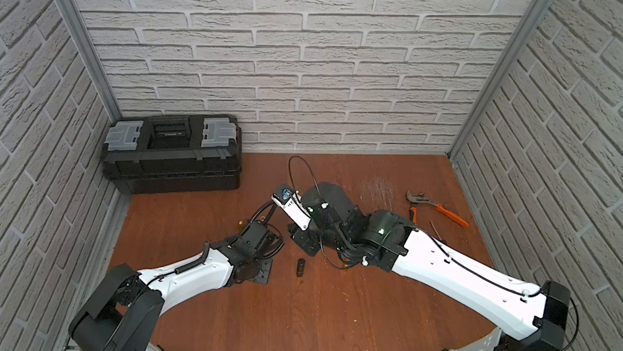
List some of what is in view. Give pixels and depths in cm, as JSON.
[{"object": "black plastic toolbox", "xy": [135, 154], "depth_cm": 97.9}, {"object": "orange handled pliers", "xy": [412, 200], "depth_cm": 108.9}]
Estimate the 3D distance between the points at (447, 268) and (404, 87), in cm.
76.2
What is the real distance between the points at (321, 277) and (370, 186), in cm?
38.0
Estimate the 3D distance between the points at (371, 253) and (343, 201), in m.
0.090
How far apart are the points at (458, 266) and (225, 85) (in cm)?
84.9
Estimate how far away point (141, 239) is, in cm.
100.4
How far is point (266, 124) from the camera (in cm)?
116.7
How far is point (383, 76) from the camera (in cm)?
103.6
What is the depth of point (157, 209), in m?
1.081
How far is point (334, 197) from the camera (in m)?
0.516
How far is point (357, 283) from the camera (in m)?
0.924
